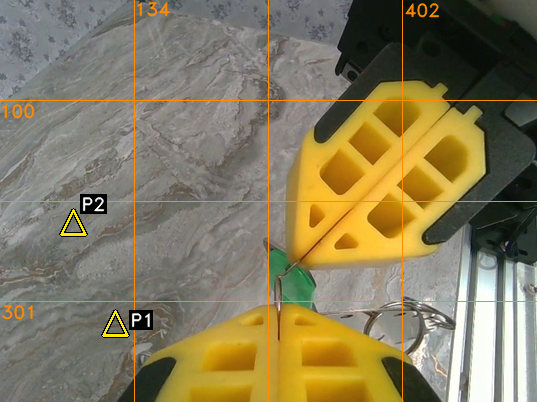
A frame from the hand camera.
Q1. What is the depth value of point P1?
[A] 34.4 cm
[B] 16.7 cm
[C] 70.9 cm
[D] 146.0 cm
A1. [A] 34.4 cm

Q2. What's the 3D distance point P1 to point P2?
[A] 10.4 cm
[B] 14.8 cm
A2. [B] 14.8 cm

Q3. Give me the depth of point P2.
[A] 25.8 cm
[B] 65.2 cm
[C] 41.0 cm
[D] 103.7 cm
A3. [C] 41.0 cm

